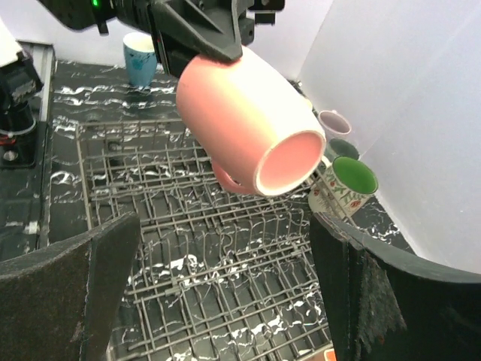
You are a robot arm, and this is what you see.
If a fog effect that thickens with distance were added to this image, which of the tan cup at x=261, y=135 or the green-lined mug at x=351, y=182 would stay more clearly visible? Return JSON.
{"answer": "the tan cup"}
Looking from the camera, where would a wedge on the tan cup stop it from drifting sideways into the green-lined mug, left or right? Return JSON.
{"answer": "right"}
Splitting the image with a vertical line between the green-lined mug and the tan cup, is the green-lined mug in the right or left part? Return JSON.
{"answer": "right"}
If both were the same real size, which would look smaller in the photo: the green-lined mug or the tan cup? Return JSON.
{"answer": "the green-lined mug"}
